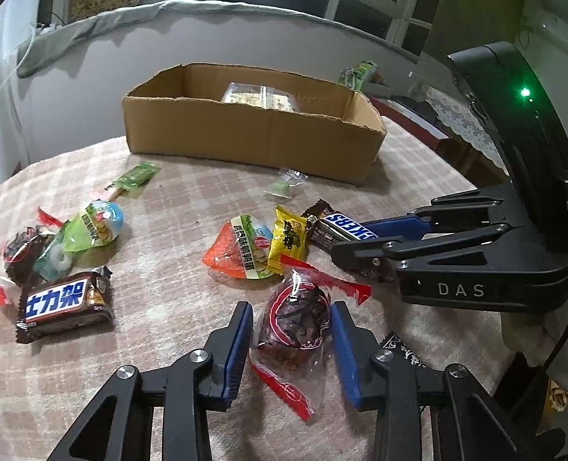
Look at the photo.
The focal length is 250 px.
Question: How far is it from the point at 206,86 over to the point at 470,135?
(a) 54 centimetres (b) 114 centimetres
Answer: b

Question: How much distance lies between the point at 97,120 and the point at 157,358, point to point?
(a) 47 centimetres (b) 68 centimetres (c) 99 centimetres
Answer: b

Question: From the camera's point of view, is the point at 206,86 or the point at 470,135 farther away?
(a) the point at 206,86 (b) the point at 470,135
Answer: b

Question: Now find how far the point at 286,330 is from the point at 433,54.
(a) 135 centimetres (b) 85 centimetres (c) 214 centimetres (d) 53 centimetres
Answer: a

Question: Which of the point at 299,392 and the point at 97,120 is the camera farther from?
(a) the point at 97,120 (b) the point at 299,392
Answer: a

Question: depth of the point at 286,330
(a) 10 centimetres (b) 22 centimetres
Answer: a

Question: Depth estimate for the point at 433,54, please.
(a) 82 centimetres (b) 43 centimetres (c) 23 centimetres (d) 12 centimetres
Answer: a

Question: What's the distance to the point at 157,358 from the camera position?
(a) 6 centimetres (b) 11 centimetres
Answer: b

